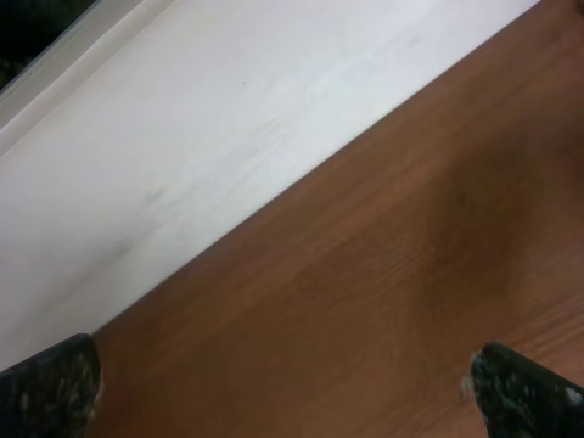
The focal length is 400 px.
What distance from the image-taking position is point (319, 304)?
59.6cm

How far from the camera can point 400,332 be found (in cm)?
52.6

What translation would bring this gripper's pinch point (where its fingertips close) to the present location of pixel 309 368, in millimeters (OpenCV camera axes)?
(25, 180, 469)

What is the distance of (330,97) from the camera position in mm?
598

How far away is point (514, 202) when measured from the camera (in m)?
0.525

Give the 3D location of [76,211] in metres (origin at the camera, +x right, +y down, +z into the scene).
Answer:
(-0.307, -0.011, 0.561)

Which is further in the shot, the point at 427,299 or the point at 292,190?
the point at 292,190

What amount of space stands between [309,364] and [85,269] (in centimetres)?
39.7

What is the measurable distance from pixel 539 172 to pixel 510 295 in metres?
0.174

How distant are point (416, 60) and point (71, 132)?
502mm

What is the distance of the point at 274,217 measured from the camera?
700 millimetres

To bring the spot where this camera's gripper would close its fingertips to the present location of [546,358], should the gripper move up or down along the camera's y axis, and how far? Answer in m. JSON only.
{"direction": "down", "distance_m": 0.125}

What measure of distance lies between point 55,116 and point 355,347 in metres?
0.476

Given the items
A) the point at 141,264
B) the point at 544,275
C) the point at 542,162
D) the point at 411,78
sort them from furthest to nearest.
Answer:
the point at 141,264, the point at 411,78, the point at 542,162, the point at 544,275

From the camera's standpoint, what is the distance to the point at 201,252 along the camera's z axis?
745 millimetres

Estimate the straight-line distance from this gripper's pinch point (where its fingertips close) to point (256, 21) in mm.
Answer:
458

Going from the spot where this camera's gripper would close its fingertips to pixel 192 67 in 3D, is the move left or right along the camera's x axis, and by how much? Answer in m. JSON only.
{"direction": "left", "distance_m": 0.119}

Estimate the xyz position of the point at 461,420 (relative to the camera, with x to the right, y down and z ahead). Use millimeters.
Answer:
(199, 236, 457)

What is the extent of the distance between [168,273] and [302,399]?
1.161 feet

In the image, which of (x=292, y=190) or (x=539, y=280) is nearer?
(x=539, y=280)

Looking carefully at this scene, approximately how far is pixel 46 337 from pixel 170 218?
36.0 cm

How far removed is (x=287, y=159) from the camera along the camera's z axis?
2.162 ft

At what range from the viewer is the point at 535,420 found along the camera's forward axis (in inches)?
3.00

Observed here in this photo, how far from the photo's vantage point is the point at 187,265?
0.748 meters

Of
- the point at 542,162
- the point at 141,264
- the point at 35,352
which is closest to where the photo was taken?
the point at 542,162

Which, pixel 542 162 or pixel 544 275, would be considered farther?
pixel 542 162

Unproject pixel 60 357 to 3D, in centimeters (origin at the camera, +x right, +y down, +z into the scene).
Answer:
(-4.7, 2.8, 7.9)
